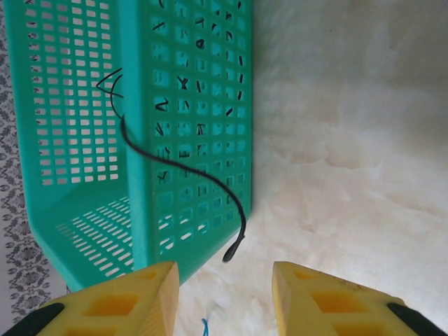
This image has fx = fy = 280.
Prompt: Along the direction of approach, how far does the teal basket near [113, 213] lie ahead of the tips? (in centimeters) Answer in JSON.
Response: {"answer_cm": 16.5}

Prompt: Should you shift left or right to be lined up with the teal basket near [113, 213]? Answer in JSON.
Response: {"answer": "left"}

